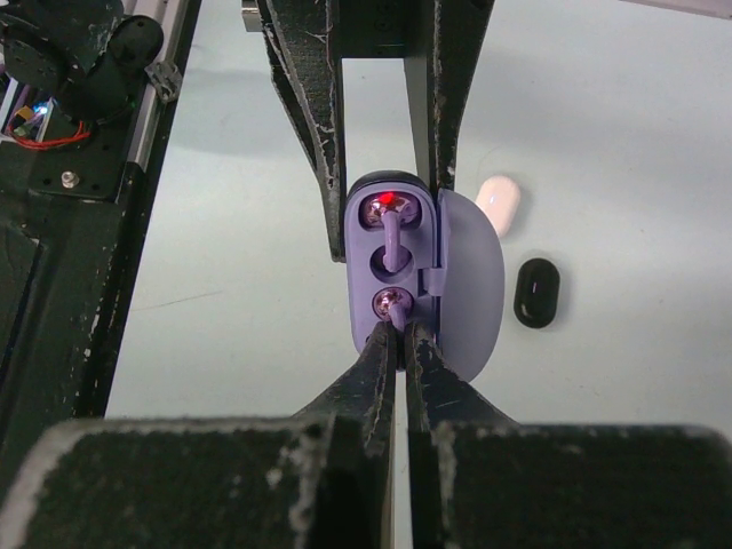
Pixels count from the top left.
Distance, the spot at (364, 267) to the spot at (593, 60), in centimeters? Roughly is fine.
54 centimeters.
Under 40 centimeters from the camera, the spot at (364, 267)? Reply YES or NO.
YES.
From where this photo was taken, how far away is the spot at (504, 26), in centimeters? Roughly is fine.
55 centimeters.
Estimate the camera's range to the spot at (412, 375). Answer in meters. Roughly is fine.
0.10 meters.
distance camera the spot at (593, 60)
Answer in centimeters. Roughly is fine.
55 centimeters.
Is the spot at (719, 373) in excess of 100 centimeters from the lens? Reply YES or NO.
NO.
